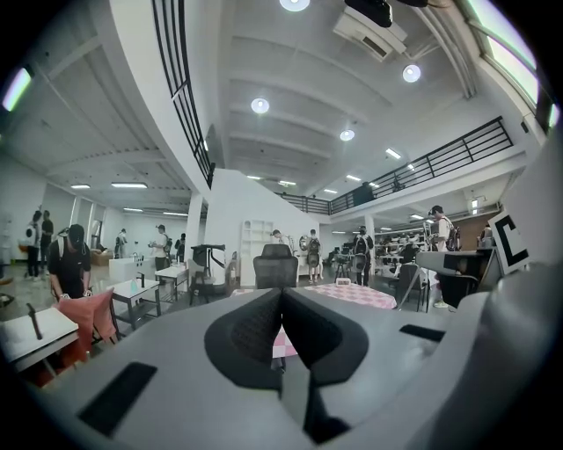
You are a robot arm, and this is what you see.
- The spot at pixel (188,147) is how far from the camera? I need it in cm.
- The z-distance from the camera to the spot at pixel (188,147) is 210.6 cm.
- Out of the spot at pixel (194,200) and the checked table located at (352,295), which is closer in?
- Between the spot at pixel (194,200) and the checked table located at (352,295), the one more in the foreground is the checked table located at (352,295).
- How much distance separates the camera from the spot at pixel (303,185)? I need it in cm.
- The spot at pixel (303,185) has a depth from the camera of 1070.9 cm.
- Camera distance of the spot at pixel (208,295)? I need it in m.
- From the viewpoint of this photo, the spot at pixel (208,295) is 2.472 m away.
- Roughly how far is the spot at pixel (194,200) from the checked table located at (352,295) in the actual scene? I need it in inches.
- As the crow flies, the spot at pixel (194,200) to the checked table located at (352,295) is 148.5 in.
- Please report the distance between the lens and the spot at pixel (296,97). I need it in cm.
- The range from the camera to the spot at pixel (296,97) is 402.1 cm.
